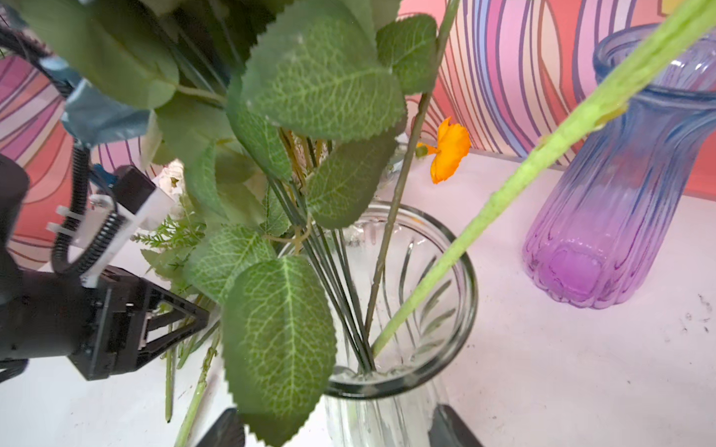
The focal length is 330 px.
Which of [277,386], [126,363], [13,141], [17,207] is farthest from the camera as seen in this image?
[13,141]

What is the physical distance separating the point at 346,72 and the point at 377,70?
0.011 metres

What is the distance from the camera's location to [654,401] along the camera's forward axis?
0.295m

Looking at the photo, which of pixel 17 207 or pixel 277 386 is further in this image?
pixel 17 207

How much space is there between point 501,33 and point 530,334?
372mm

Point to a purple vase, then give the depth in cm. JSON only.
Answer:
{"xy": [628, 226], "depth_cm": 28.3}

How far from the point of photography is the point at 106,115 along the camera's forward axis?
5.14 inches

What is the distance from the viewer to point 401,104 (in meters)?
0.107

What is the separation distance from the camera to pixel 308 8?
88 millimetres

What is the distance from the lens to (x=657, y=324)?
33.8 centimetres

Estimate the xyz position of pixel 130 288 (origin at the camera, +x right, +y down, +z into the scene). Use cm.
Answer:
(-17.6, 4.7, 24.4)

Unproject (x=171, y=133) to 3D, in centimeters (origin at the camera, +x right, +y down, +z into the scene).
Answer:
(-7.2, -3.2, 12.4)

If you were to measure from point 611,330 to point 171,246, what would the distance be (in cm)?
46.2

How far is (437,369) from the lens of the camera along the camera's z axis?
0.121 meters

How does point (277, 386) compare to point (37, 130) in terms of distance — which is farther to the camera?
point (37, 130)

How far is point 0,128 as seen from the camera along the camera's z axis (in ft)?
1.560

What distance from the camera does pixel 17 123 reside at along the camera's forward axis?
0.491 metres

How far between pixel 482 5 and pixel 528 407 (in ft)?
1.505

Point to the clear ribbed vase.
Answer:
[385, 442]
